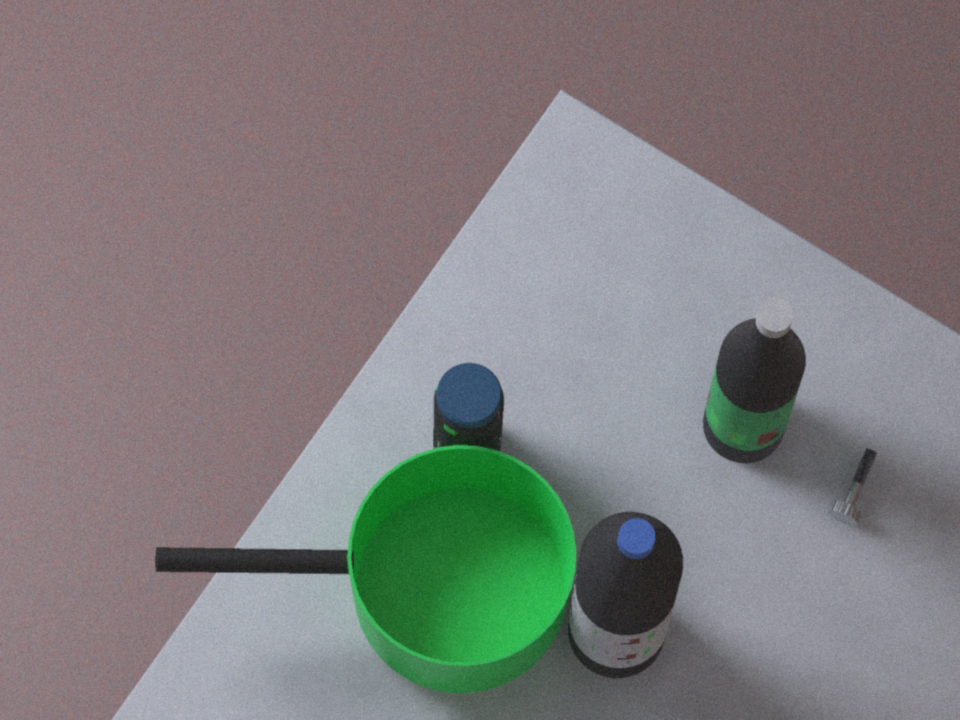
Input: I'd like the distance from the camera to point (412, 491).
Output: Around 10.3 ft.
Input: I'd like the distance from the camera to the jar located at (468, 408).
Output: Around 10.0 ft.
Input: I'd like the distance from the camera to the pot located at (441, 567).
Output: Around 10.3 ft.
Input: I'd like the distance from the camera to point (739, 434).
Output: Around 10.2 ft.
